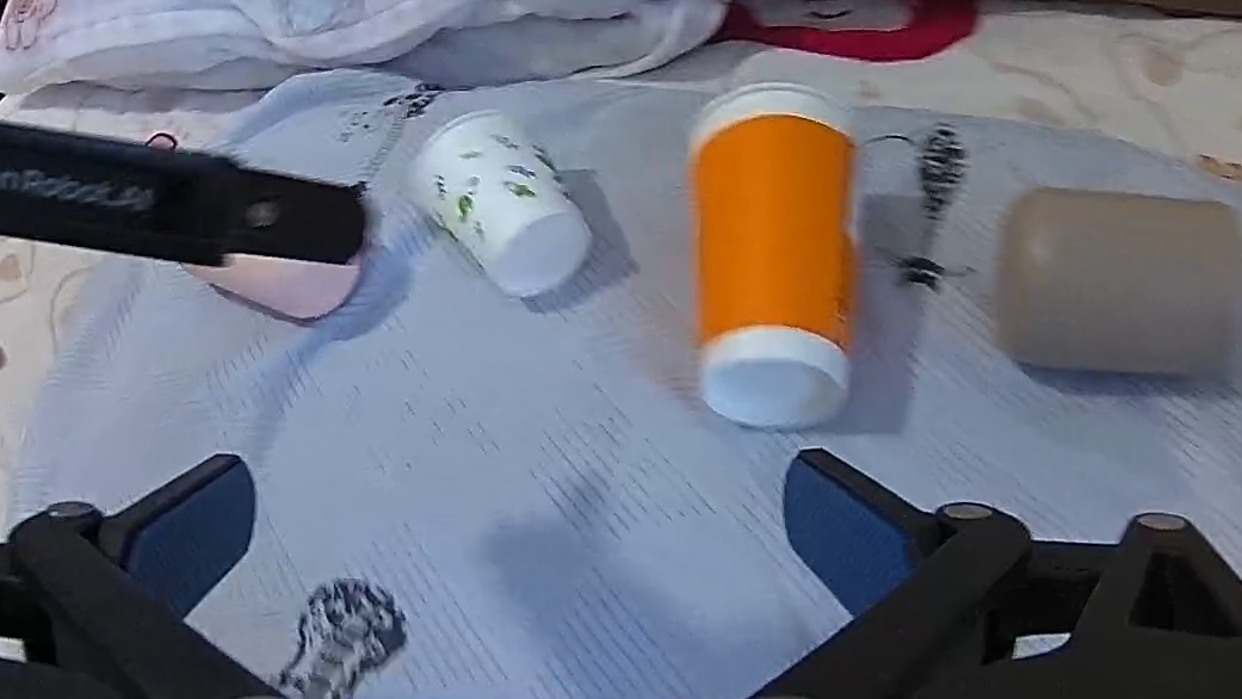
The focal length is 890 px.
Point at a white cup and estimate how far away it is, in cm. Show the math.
Location: (505, 197)
Edges: (433, 132), (575, 274)
Size in pixels = sqrt((575 - 433)^2 + (274 - 132)^2) = 201 px
Actual size: about 10.2 cm
Depth = focal length * actual size / size in pixels = 890 * 10.2 / 201 = 45.2 cm
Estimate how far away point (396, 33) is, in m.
0.569
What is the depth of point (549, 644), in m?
0.318
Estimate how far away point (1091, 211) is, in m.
0.301
